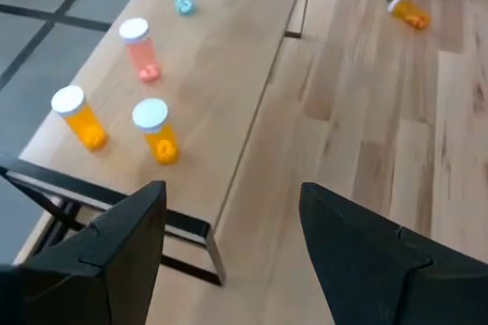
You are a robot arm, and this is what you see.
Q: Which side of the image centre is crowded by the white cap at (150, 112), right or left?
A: left
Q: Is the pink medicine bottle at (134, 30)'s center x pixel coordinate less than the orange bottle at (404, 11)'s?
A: yes
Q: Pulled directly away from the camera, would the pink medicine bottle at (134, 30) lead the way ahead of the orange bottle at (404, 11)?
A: no
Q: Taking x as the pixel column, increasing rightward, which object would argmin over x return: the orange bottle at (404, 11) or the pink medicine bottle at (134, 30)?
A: the pink medicine bottle
